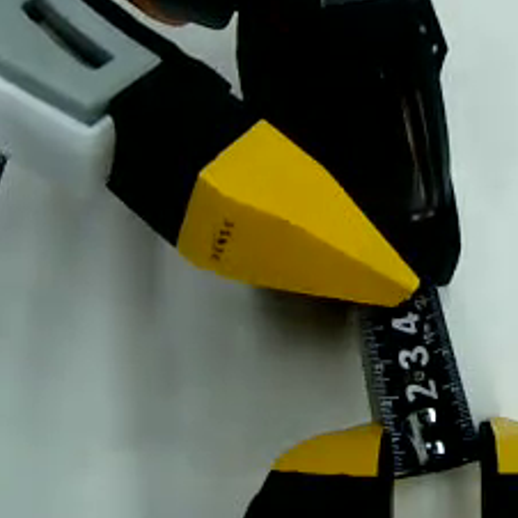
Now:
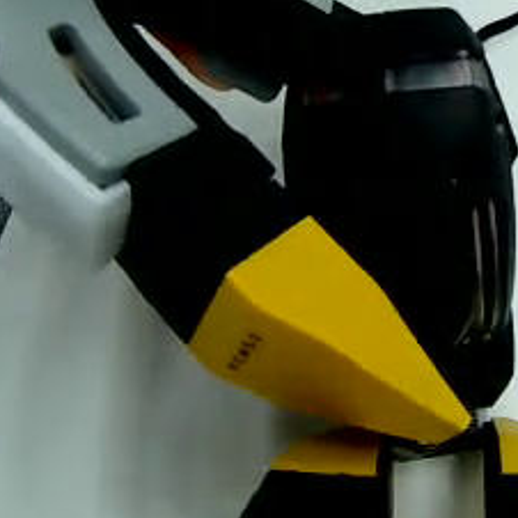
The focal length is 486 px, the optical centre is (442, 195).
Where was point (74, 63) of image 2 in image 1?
[48, 27]
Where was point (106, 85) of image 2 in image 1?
[79, 41]
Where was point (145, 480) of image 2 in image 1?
[150, 422]
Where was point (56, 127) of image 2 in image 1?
[34, 78]
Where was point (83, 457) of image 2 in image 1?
[91, 411]
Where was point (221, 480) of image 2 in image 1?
[220, 409]
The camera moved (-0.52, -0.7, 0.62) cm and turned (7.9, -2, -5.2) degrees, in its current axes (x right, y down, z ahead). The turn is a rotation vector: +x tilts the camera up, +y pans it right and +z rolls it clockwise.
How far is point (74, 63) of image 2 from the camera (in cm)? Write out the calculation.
Match in image 1: (48, 27)
Lens distortion: too large to triangulate
Depth by eye ≈ 6.8 cm
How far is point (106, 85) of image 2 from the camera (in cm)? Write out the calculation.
Match in image 1: (79, 41)
Lens distortion: too large to triangulate
Depth by eye ≈ 7.0 cm
